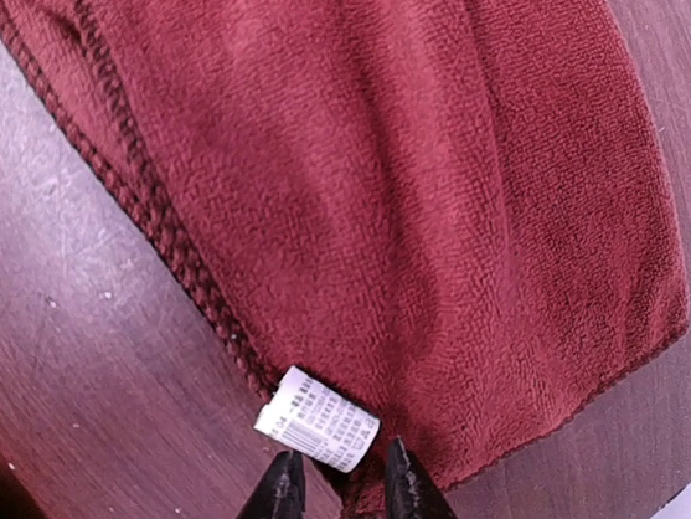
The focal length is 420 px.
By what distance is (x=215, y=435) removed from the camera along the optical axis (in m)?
0.108

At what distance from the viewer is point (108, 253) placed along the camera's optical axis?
9.2cm

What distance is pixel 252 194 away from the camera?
0.083 metres

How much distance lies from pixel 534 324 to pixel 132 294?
0.345 ft

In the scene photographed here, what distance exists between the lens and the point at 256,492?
0.074 metres

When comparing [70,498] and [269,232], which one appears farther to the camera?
[70,498]

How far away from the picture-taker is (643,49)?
0.318 ft

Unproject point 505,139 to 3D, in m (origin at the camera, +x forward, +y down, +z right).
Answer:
(0.095, -0.029, 0.039)

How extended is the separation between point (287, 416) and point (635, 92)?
0.127 meters

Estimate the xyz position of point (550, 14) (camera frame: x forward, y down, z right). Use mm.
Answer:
(88, -63, 54)

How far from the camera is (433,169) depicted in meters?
0.086

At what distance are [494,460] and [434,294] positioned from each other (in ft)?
0.198

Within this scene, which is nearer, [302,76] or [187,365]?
[302,76]

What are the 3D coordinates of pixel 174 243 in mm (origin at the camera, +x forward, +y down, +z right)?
(86, -3, -37)

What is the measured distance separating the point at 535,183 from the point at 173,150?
0.282ft

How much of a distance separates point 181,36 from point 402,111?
52 mm

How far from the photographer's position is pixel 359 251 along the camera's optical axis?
0.292 ft

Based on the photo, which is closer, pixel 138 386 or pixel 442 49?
pixel 442 49

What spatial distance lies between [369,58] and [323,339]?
2.49 inches

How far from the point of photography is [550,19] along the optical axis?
0.289ft

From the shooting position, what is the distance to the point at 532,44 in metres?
0.090
